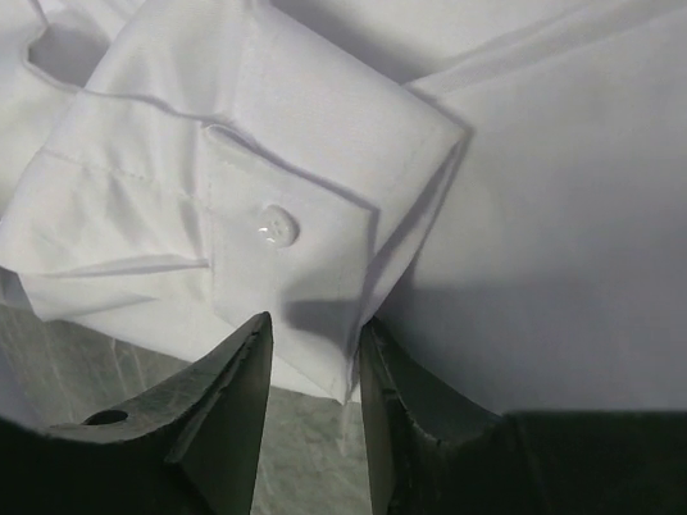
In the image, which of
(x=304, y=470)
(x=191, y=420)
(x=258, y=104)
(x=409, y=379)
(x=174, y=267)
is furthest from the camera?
(x=304, y=470)

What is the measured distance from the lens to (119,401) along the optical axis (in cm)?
34.1

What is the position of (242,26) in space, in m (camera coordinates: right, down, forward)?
(-0.024, -0.055, 0.120)

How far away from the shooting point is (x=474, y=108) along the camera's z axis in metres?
0.102

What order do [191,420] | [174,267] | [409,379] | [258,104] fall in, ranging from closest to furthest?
[191,420] → [409,379] → [258,104] → [174,267]

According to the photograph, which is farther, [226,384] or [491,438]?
[226,384]

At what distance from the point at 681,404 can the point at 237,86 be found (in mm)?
123

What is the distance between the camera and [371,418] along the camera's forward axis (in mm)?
112

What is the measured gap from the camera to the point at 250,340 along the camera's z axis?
0.120 metres

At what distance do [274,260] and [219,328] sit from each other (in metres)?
0.065

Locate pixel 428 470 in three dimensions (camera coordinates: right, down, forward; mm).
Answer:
(8, 19, 45)

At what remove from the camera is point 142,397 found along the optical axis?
0.282 ft

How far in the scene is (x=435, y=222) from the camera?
0.120 meters

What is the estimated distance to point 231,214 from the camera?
141mm

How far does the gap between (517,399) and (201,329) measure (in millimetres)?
125

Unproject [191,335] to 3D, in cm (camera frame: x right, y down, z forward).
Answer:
(-6.4, 3.3, 21.0)

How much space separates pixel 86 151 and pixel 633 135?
149mm

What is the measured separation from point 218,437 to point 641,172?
88mm

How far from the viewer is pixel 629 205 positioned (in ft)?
0.312

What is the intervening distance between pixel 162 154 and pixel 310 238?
0.181ft

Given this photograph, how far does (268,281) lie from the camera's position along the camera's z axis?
145mm

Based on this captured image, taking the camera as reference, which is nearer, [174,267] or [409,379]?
[409,379]

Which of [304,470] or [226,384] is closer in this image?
[226,384]
